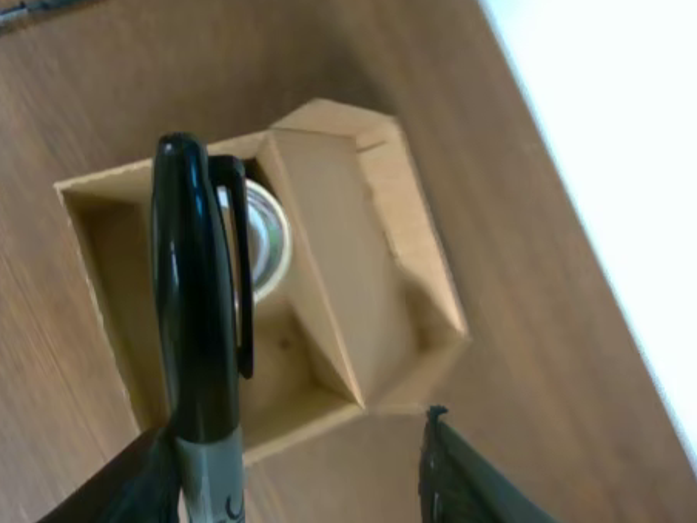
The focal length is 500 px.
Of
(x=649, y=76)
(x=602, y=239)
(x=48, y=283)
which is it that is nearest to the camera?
(x=48, y=283)

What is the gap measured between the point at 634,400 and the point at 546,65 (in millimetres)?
343

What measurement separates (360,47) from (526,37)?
0.160m

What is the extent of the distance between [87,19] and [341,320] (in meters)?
0.310

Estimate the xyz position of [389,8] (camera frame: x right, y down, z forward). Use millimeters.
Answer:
(37, -238, 472)

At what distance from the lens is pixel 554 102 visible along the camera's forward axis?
0.495 meters

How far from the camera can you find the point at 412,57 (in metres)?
0.476

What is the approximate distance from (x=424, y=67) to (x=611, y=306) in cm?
30.5

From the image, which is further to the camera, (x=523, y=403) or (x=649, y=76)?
(x=523, y=403)

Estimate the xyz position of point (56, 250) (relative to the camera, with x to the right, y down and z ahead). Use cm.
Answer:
(-22.0, -0.8, 35.7)

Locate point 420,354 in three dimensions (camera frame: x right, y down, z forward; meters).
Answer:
(0.062, 0.081, 0.447)

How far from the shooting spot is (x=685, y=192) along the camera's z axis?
0.428 m

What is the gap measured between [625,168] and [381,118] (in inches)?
9.15

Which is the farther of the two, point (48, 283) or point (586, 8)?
point (586, 8)

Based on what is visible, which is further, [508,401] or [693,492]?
[693,492]

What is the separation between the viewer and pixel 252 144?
326 millimetres

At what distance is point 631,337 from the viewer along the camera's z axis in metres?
0.538

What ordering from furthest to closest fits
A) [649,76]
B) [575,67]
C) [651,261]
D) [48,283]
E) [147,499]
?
1. [651,261]
2. [575,67]
3. [649,76]
4. [48,283]
5. [147,499]

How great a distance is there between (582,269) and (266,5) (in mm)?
394

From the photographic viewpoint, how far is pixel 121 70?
1.258 feet

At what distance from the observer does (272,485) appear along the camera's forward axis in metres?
0.400

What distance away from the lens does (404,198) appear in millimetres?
424

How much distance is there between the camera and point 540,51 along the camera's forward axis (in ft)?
1.574
